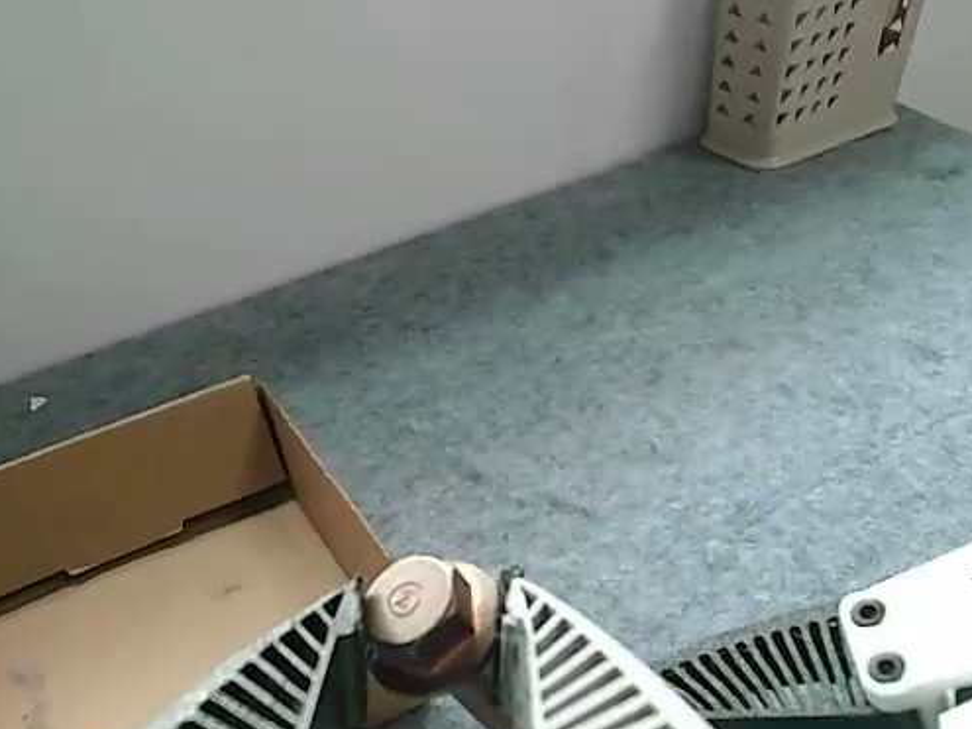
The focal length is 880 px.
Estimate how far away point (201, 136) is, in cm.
46.8
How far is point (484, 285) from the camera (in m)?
0.529
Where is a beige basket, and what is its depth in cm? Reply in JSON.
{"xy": [804, 79], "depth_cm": 58.0}
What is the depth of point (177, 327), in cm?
51.3
